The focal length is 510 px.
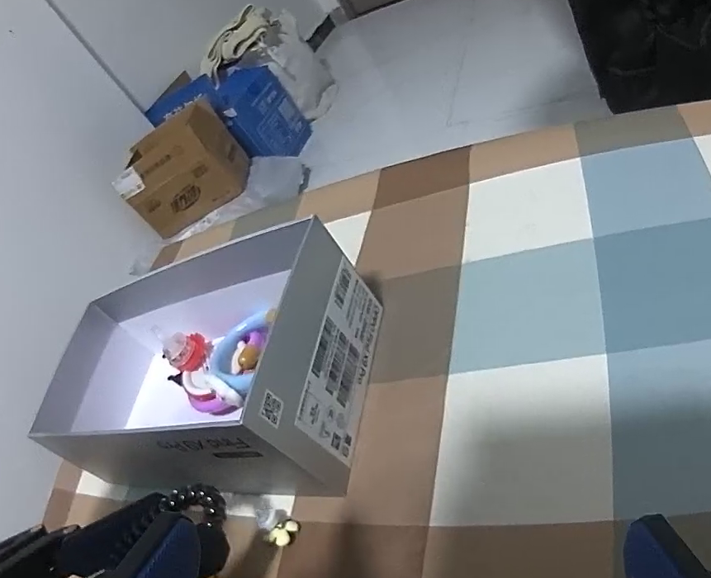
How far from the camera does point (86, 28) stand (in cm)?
113.7

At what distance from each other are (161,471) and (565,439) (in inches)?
6.81

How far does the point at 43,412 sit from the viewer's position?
24.6 cm

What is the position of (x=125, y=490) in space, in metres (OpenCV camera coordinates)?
(-0.136, 0.110, 0.257)

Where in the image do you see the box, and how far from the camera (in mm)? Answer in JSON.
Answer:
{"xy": [319, 365], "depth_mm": 189}

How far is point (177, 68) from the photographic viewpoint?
1440mm

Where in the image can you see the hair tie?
(195,499)

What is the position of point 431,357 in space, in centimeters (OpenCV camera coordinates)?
(3.2, 2.8, 20.9)

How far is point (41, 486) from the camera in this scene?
88.9 cm

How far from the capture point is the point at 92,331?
0.947 ft

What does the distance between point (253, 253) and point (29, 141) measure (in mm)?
1102

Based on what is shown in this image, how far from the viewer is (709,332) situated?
14.8 centimetres

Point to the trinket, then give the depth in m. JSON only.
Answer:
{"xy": [280, 530], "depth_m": 0.182}

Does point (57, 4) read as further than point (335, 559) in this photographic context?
Yes

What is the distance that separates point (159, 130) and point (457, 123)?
0.726 m

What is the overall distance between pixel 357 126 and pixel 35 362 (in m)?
1.022

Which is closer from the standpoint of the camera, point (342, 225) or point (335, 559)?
point (335, 559)

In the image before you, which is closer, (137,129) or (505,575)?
(505,575)

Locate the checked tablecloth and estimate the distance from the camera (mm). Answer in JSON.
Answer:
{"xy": [608, 307], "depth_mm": 179}

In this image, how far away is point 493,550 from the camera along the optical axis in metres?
0.143

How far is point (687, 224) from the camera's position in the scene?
7.18 inches
